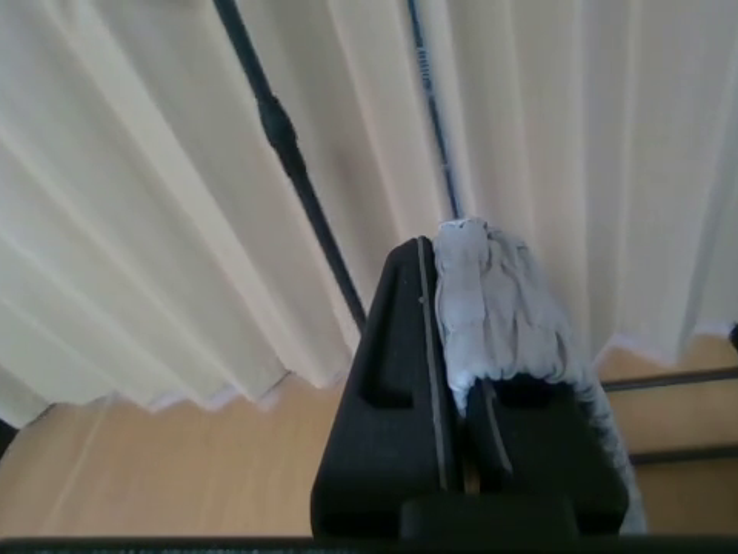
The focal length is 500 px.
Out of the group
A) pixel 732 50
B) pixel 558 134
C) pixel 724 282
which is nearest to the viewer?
pixel 732 50

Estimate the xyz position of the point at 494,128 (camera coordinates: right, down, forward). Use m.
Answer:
(0.200, -0.237, 0.784)

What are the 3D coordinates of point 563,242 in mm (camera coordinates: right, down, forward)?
(365, -66, 917)

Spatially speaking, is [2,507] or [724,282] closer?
[724,282]

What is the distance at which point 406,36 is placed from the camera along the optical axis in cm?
65.2

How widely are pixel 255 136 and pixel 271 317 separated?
1.408 ft

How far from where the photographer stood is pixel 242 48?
1.728 feet

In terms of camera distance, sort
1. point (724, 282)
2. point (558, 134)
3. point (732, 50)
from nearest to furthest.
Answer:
1. point (732, 50)
2. point (558, 134)
3. point (724, 282)

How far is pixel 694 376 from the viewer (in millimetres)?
1060

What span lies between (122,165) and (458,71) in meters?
0.59

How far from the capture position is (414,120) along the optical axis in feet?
2.45

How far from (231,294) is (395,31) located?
2.269 ft

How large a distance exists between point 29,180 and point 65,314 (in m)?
0.39

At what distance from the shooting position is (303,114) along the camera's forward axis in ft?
2.52

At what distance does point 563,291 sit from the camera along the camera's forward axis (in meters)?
1.01

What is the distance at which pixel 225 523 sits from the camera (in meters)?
1.18

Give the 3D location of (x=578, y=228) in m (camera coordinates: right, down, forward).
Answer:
(0.375, -0.087, 0.871)

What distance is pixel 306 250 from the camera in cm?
102.4

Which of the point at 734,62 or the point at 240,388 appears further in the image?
the point at 240,388

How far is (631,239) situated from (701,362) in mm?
388

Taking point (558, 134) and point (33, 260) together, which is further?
point (33, 260)

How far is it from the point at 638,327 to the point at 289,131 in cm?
90.1

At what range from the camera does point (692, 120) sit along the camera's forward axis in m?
0.72
